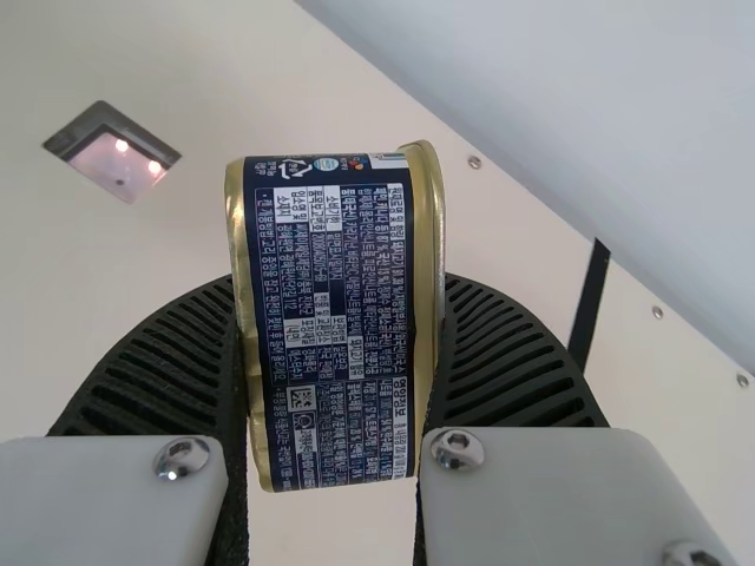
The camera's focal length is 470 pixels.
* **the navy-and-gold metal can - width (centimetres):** 4.5
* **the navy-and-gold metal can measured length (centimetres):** 7.8
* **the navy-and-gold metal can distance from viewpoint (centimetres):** 10.5
